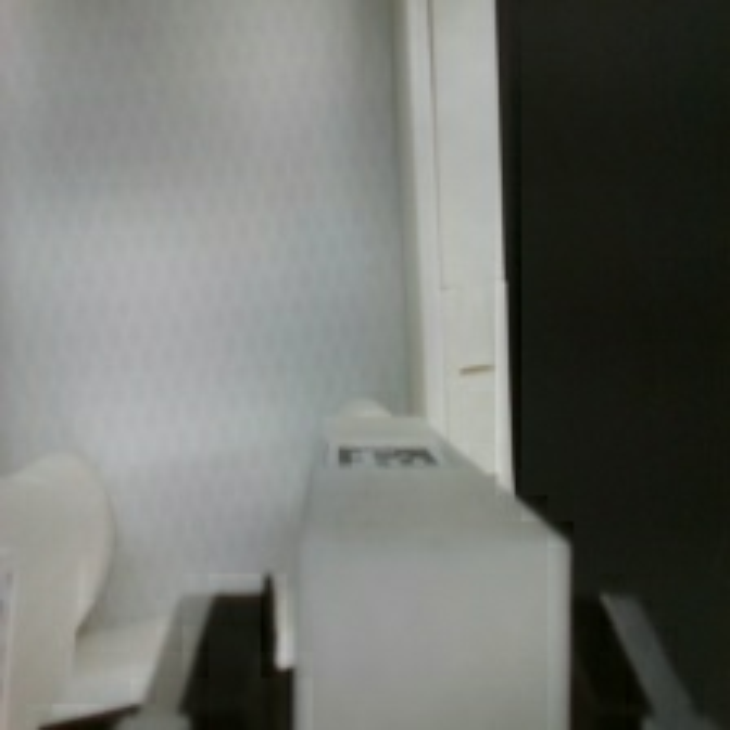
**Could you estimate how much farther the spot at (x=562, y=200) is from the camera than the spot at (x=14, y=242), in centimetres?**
about 2.9 cm

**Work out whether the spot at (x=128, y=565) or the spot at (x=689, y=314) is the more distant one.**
the spot at (x=689, y=314)

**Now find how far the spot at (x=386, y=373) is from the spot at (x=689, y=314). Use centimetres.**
about 12.5 cm

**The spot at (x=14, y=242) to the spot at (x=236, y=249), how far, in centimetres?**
about 7.1 cm

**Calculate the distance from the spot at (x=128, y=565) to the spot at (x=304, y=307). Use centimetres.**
about 7.8 cm

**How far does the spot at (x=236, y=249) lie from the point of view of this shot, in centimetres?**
about 17.9 cm

